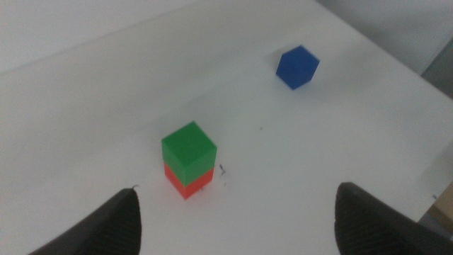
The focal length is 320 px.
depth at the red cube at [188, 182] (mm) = 427
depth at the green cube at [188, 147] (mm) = 402
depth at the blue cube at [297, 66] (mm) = 572
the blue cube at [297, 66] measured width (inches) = 2.8
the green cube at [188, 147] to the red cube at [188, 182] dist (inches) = 2.1
